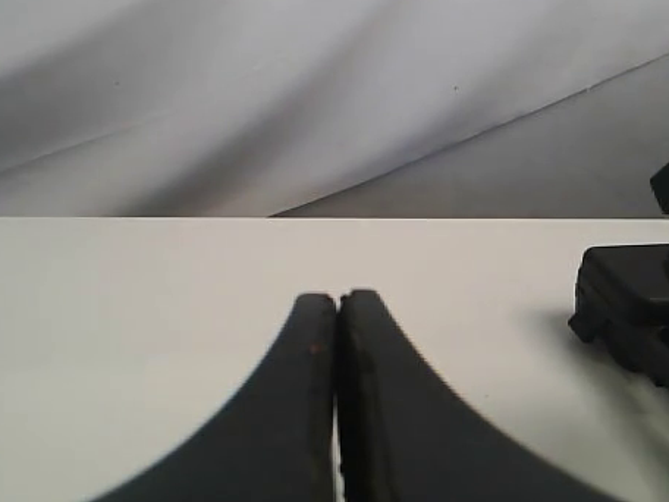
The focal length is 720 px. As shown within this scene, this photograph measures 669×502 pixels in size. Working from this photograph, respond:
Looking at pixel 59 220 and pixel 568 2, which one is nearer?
pixel 59 220

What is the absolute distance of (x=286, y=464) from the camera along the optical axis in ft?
0.227

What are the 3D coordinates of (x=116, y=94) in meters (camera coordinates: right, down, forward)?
(-0.277, -0.198, 0.905)

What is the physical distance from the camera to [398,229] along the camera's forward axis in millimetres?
695

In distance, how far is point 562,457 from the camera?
43.0 cm

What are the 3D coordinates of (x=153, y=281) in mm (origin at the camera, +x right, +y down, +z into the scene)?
(-150, 24, 603)

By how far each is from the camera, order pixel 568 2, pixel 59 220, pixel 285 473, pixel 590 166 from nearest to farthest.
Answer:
1. pixel 285 473
2. pixel 59 220
3. pixel 568 2
4. pixel 590 166

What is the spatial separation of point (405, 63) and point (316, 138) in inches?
5.97

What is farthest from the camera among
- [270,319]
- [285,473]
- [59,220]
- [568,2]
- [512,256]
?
[568,2]

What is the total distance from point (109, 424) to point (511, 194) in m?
0.692

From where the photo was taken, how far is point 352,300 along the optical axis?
0.380 feet

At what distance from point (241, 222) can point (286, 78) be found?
27.8 cm

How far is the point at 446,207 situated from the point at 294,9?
0.342 meters

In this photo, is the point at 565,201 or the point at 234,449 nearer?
the point at 234,449

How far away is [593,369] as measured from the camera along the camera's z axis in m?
0.503

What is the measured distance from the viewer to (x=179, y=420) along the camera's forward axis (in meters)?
0.455

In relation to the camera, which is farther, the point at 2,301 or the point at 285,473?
the point at 2,301

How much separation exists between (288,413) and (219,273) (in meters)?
0.541

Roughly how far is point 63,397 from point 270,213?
21.50 inches

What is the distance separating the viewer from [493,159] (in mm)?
971

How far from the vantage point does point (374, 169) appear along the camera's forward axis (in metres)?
0.969

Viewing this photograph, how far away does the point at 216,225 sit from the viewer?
2.288ft

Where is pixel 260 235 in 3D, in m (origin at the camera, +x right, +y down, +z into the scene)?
(-0.070, -0.015, 0.679)
